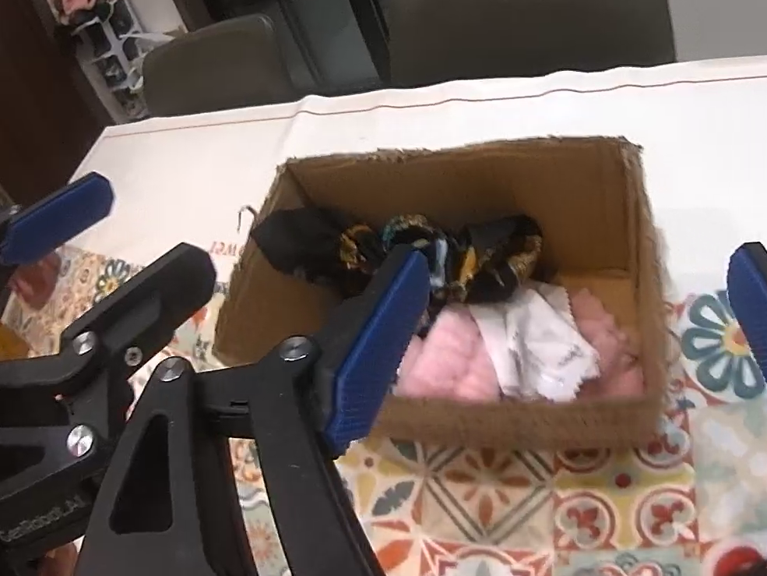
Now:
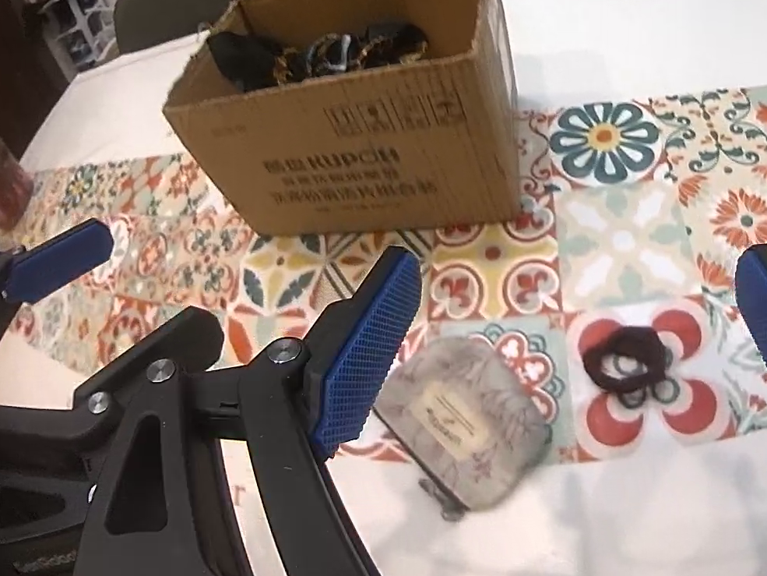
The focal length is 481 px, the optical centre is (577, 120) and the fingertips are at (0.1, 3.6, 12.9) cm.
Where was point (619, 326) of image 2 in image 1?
[755, 555]
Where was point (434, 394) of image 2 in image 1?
out of view
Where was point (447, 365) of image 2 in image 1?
out of view
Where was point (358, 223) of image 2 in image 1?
[462, 436]
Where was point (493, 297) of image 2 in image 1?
[625, 527]
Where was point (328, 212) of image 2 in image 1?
[423, 418]
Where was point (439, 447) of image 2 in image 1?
out of view
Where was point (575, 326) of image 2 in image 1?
[710, 555]
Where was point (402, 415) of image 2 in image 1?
out of view
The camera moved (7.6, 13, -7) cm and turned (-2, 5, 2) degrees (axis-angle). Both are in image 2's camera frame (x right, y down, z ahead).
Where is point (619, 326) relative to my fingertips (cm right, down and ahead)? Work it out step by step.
In image 1: (755, 555)
Lens distortion: too large to triangulate
Depth ≈ 28.1 cm
Right of the camera ≈ 2.6 cm
Down from the camera ≈ 12.9 cm
From the fingertips = (right, down, depth) - fingertips = (2.6, 12.9, 28.1) - (0.1, 3.6, 12.9) = (2.5, 9.3, 15.2) cm
Between the fingers? no
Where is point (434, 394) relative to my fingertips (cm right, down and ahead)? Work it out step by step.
In image 1: out of view, so can't triangulate
Depth ≈ 24.1 cm
Right of the camera ≈ -8.5 cm
Down from the camera ≈ 16.2 cm
From the fingertips = (right, down, depth) - fingertips = (-8.5, 16.2, 24.1) - (0.1, 3.6, 12.9) = (-8.6, 12.6, 11.2) cm
Between the fingers? no
